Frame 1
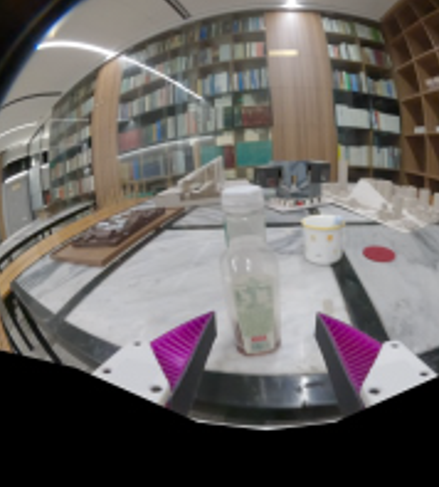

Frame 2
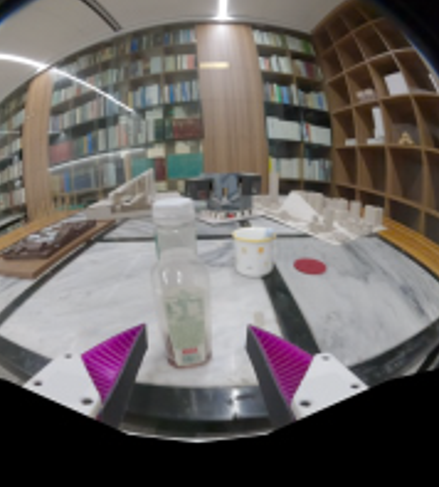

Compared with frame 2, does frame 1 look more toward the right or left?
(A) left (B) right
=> A
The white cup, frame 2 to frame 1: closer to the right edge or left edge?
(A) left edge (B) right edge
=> B
